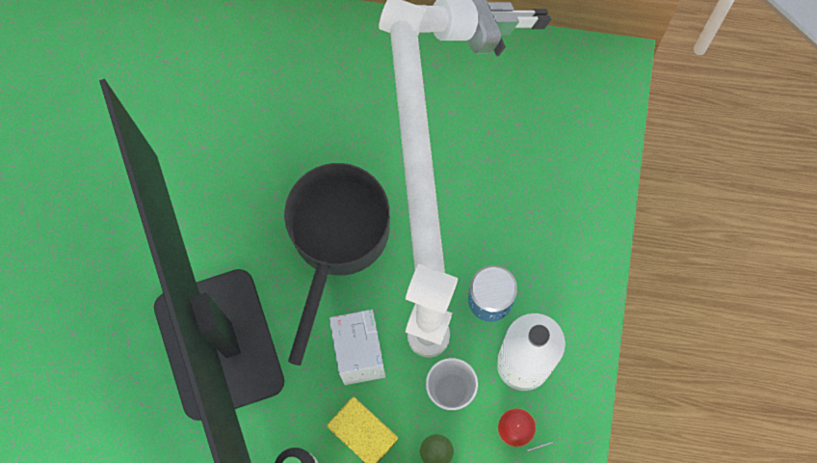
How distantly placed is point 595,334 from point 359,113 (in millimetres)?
544

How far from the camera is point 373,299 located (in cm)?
228.6

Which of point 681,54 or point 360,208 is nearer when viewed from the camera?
point 360,208

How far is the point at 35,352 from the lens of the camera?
227.3 cm

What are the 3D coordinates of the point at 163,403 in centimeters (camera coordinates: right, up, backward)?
(-39.9, -28.0, -225.2)

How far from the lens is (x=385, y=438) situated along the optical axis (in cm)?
219.8

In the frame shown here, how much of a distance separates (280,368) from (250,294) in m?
0.133

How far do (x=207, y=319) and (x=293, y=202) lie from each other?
33.9cm

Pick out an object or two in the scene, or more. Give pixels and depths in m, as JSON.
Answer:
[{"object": "sponge", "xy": [362, 431], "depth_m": 2.201}, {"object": "box", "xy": [357, 347], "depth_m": 2.114}]

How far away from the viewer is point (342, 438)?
219.9cm

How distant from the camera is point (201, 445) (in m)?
2.236

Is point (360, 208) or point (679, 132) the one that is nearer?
point (360, 208)

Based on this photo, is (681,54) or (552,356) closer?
(552,356)

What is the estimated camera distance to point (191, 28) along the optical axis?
239.6 cm

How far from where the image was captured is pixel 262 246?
2308mm

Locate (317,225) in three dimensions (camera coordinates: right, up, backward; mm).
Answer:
(-152, 10, -2311)

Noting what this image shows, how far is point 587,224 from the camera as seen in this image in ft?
7.580

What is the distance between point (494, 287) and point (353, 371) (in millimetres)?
261
